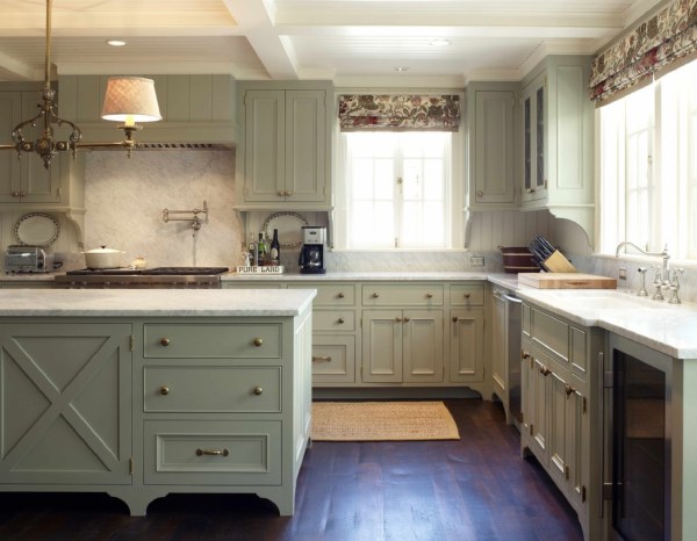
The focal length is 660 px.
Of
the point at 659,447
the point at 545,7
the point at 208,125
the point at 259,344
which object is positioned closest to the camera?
the point at 659,447

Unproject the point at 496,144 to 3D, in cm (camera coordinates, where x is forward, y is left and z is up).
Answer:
(499, -112, 96)

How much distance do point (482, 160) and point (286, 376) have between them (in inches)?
114

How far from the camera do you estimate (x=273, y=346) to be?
2.71 meters

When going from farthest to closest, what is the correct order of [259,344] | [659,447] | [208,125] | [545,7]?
[208,125]
[545,7]
[259,344]
[659,447]

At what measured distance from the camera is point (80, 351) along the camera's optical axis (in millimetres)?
2713

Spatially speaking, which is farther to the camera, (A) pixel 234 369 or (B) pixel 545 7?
(B) pixel 545 7

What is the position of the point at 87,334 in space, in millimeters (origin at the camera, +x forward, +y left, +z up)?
(2709, 1074, -266)

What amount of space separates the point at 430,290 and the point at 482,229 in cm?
86

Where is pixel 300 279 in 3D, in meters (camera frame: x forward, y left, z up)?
(4.68, 0.34, -0.06)

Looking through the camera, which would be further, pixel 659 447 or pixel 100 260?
pixel 100 260

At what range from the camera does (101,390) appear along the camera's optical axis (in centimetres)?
272

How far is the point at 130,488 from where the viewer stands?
2746 mm

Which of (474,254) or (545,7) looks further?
(474,254)

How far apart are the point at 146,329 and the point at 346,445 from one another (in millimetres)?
1500

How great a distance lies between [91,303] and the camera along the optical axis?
9.37ft

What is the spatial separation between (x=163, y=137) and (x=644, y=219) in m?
3.29

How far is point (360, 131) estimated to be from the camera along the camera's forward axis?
522cm

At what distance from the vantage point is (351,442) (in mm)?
3766

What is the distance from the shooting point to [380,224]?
17.6ft

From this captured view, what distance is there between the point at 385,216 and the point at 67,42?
2613 millimetres

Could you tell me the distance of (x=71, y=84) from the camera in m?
4.85

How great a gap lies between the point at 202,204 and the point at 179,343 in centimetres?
273
